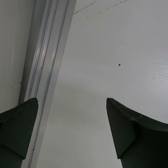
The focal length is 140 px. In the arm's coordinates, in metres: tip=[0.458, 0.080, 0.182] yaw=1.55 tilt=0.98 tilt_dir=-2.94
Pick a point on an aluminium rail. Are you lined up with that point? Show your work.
Aluminium rail: at (45, 70)
Spot straight below the gripper: (96, 96)
Gap right in the image ≈ -0.136 m
Gap up in the image ≈ 0.069 m
Image right, in the arm's axes = (cos(yaw), sin(yaw)) = (cos(1.55), sin(1.55)) = (0.021, 1.000)
Image up, in the arm's axes = (-sin(yaw), cos(yaw)) = (-1.000, 0.021)
Move = gap right × image right + gap up × image up = -0.136 × (0.021, 1.000) + 0.069 × (-1.000, 0.021) = (-0.072, -0.135) m
New position = tip + move = (0.458, 0.080) + (-0.072, -0.135) = (0.386, -0.055) m
Distance to move = √((-0.072)² + (-0.135)²) = 0.153 m
Lined up (within 0.02 m)? 0.153 ≥ 0.02, so no
